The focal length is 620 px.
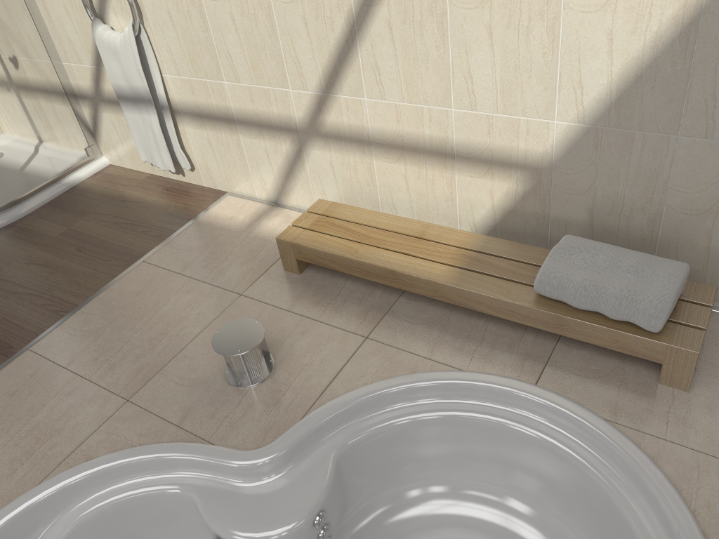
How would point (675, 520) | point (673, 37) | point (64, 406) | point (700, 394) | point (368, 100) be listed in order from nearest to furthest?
point (675, 520), point (673, 37), point (700, 394), point (64, 406), point (368, 100)

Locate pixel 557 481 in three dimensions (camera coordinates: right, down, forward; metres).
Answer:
(0.51, 0.55, 1.60)

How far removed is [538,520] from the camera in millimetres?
1699

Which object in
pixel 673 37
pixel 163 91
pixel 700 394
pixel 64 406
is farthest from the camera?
pixel 163 91

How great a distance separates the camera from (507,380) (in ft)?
5.31

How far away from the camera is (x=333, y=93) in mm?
2030

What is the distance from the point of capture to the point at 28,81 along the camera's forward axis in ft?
8.68

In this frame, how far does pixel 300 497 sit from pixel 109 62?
1.86 metres

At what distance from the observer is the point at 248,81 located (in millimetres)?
2204

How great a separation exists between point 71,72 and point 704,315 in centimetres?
264

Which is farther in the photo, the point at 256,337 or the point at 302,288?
the point at 302,288

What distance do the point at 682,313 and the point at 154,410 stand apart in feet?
4.66

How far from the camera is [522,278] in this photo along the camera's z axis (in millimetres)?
1742

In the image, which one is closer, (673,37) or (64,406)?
(673,37)

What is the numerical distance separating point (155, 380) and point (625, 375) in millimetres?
1301

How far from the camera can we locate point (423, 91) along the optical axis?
1.84m

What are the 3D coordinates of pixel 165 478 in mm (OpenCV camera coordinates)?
(-501, 541, 1606)

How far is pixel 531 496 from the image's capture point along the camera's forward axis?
171 centimetres

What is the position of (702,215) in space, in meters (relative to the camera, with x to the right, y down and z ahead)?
(0.89, -0.14, 1.61)

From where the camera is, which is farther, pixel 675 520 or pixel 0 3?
pixel 0 3

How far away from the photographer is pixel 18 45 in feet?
8.45

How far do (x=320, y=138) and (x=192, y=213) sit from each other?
70cm

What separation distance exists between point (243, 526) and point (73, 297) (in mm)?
1160
